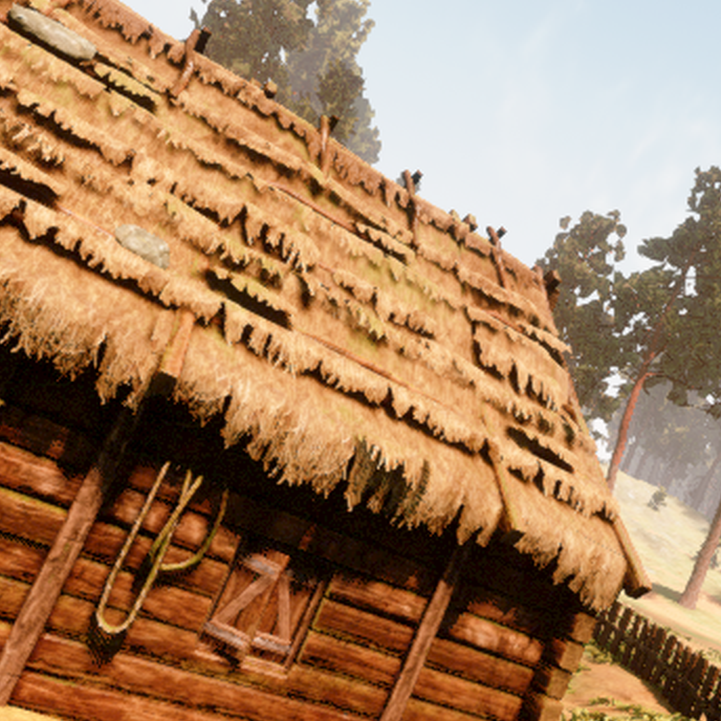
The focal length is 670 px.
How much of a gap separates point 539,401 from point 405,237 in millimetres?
3181

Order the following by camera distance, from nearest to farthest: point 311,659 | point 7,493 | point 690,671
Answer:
point 7,493 < point 311,659 < point 690,671

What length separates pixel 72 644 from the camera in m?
6.15

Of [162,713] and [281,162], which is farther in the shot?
[281,162]

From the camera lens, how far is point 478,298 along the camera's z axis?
10801 millimetres

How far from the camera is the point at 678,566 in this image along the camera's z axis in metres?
73.6

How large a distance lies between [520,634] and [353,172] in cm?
713

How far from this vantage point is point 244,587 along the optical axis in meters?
6.81

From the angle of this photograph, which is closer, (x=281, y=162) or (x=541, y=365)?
(x=281, y=162)

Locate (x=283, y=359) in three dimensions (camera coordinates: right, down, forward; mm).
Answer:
(-778, -1, 6867)

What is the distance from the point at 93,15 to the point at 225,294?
16.4 ft

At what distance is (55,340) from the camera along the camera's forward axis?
5680 millimetres

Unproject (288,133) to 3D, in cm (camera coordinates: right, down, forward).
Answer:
(-110, -346, 1040)

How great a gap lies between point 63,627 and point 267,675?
2.10 m

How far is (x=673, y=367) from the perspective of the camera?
56234 mm

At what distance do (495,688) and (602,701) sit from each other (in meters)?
7.36

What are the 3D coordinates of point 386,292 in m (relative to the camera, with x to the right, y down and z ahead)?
(0.36, -0.91, 9.13)

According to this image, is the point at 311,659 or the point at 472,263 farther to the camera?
the point at 472,263

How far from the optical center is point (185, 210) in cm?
741

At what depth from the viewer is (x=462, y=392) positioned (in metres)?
8.66

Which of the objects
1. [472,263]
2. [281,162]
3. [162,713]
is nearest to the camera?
[162,713]

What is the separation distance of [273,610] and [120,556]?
5.90 ft

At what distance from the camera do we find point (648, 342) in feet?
187
